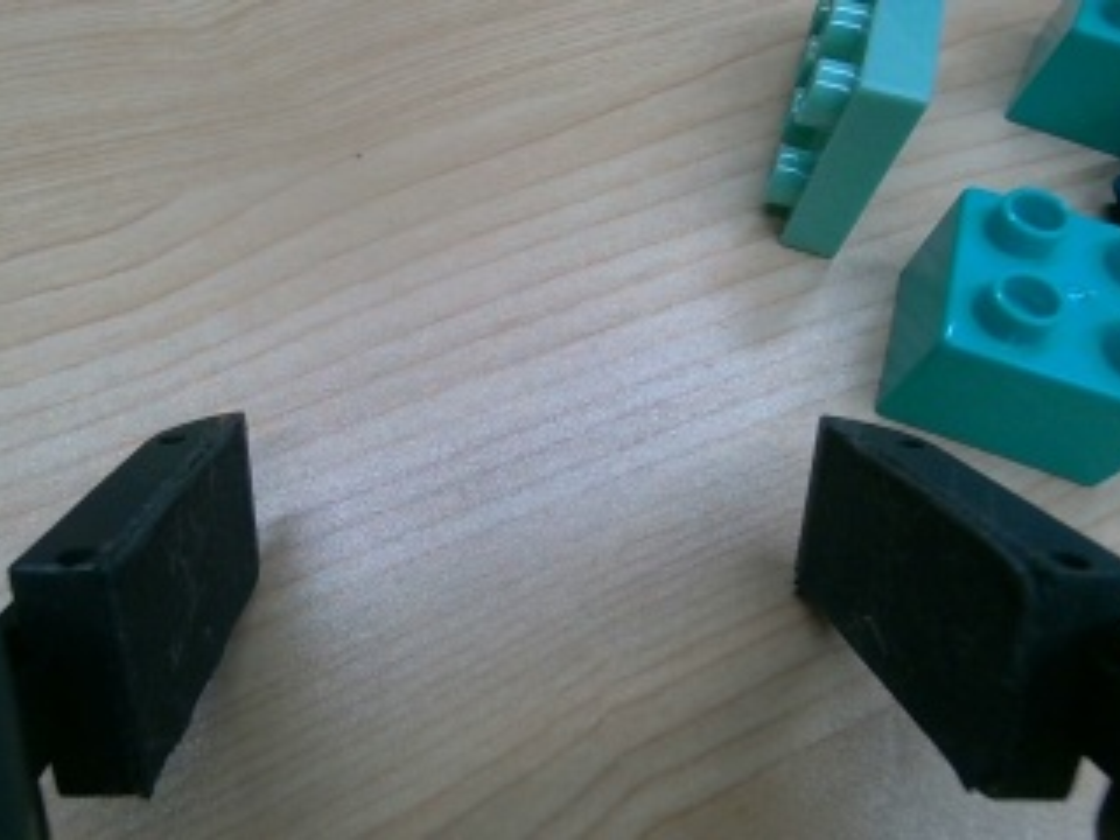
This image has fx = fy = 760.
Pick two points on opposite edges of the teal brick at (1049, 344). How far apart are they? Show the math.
True span: about 3.7 cm
Endpoints: (1019, 460), (1085, 213)
Apparent span = sqrt((1085 - 1019)^2 + (460 - 213)^2) = 256 px
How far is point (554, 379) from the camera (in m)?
0.119
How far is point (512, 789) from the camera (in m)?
0.091
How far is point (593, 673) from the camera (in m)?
0.098
